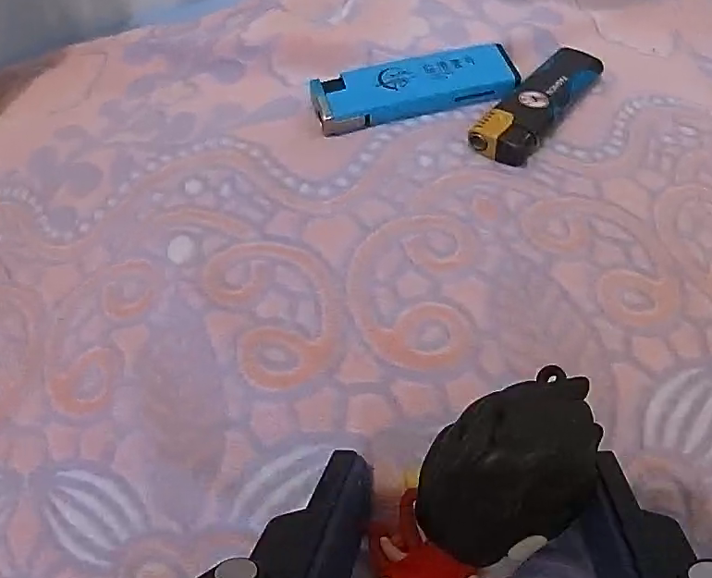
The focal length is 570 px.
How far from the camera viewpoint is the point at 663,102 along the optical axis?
8.25 inches

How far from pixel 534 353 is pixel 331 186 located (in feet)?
0.294

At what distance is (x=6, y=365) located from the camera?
154mm

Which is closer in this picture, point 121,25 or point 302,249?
point 302,249

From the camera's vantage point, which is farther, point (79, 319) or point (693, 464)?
point (79, 319)

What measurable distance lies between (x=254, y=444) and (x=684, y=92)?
0.747 feet

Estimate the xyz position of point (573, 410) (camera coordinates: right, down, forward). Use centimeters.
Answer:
(4.1, 2.3, 10.0)

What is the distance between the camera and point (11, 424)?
0.461 ft

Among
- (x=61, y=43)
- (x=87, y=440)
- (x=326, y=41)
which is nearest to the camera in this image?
(x=87, y=440)

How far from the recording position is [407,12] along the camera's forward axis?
242 millimetres

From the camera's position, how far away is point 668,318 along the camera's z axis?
0.139 m

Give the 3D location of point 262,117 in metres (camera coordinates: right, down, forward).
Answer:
(-0.039, -0.068, 0.220)

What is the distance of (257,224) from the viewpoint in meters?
0.180

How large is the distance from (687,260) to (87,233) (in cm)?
20.1

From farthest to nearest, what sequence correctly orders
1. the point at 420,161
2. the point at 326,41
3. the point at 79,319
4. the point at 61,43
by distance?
the point at 61,43, the point at 326,41, the point at 420,161, the point at 79,319

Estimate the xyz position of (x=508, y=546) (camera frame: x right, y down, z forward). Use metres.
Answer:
(0.026, 0.047, 0.094)

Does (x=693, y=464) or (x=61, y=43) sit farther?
(x=61, y=43)

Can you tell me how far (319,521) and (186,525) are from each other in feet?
0.147

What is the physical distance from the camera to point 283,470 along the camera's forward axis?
12.6 centimetres

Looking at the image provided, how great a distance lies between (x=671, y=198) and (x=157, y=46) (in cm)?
25.4

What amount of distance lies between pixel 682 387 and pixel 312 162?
141 millimetres

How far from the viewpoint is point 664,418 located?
0.396 ft

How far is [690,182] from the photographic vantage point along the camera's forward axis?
6.90 inches
